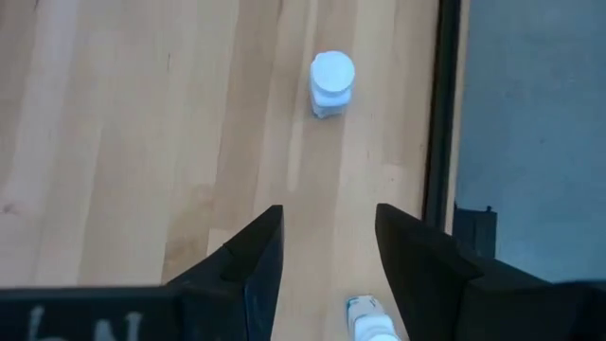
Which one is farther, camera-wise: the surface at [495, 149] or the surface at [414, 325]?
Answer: From the camera's viewpoint, the farther of the surface at [495, 149] and the surface at [414, 325] is the surface at [495, 149].
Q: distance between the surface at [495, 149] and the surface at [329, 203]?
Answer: Measured in 3D, the distance from the surface at [495, 149] to the surface at [329, 203] is 108.7 centimeters.
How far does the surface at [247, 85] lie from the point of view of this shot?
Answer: The surface at [247, 85] lies at roughly 36.4 centimeters from the camera.
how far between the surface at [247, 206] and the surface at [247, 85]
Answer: Going straight from the surface at [247, 206] to the surface at [247, 85] covers 14.3 centimeters.
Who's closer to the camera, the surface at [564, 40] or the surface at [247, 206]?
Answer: Between the surface at [247, 206] and the surface at [564, 40], the nearer to the camera turns out to be the surface at [247, 206].
